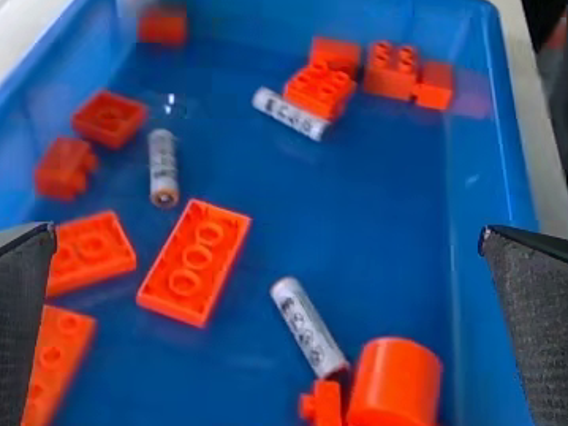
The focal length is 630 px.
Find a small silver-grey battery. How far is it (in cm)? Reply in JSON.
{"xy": [304, 322], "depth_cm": 24.7}
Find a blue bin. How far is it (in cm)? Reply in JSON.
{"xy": [372, 211], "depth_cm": 30.6}
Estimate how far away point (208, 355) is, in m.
0.246
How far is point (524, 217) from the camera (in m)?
0.239
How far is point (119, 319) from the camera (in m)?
0.254
